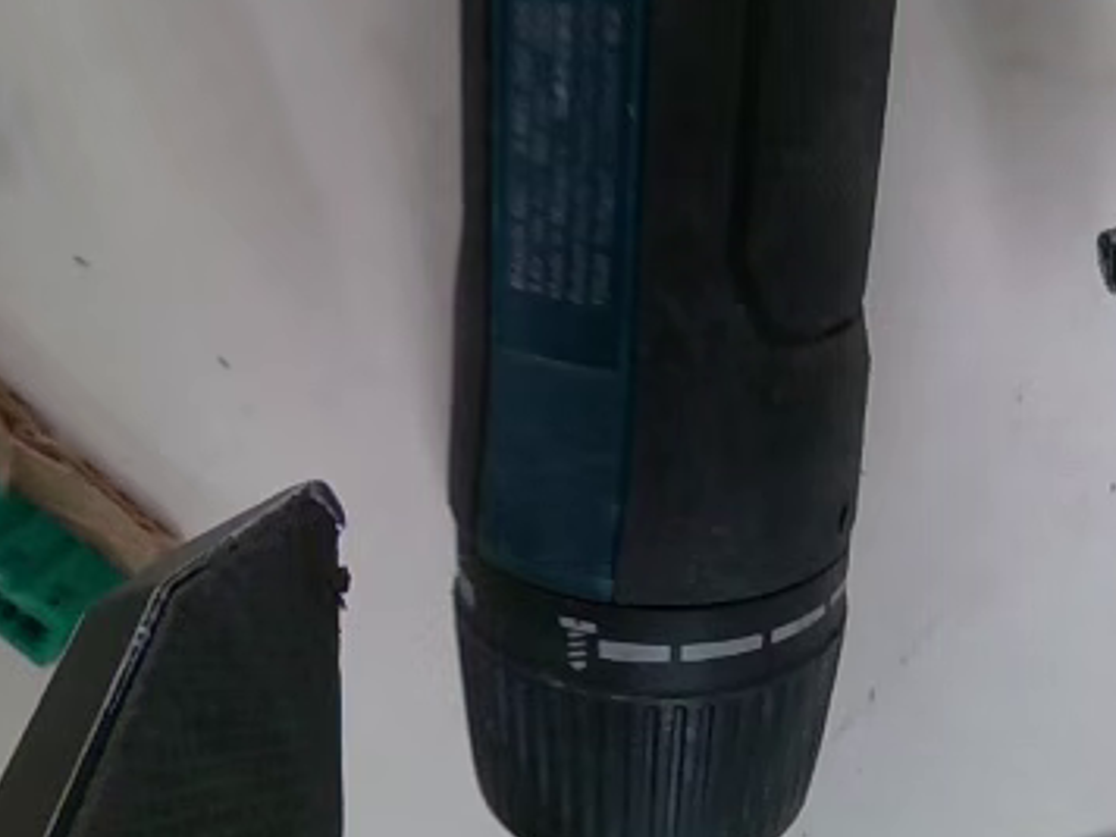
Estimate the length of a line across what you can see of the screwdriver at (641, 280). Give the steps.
True size ≈ 3.6 cm
Opposite edges: (459, 280), (867, 282)
Apparent size = √((867 - 459)² + (282 - 280)²) = 408 px
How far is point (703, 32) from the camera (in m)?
0.10
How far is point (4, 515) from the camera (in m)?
0.16
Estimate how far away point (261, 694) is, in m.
0.09
